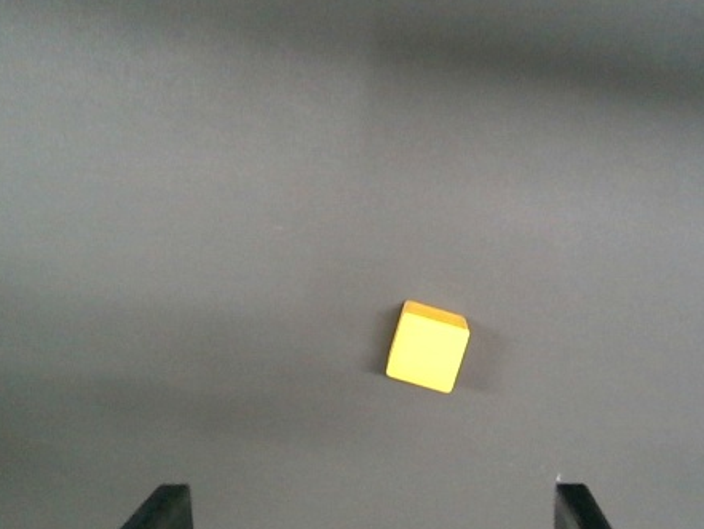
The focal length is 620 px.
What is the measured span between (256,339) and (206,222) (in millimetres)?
101

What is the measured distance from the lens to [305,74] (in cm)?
48.2

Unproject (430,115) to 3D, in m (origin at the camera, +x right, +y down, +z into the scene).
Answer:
(0.061, -0.114, 0.476)

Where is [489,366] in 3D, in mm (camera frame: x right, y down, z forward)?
(112, 83, 494)

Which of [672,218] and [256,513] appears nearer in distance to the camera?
[672,218]

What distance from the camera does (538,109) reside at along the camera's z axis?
0.468 m

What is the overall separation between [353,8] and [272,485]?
390 mm

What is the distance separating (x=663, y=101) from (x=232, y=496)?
0.474 m

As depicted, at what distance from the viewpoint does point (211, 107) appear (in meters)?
0.491

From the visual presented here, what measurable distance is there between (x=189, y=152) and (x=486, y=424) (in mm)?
323

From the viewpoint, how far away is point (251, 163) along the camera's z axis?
1.619 feet

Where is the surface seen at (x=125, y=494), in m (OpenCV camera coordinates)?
(-0.194, 0.198, 0.538)

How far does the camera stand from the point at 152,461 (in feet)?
1.745

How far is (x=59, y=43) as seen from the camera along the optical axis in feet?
1.631

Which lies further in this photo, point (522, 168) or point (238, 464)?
point (238, 464)

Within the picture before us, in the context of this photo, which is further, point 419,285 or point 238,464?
point 238,464

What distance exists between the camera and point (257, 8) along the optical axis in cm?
47.9

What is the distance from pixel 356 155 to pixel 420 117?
5.7cm

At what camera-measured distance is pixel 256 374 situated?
1.686ft

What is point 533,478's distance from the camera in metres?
0.502

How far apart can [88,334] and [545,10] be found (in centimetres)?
44.3
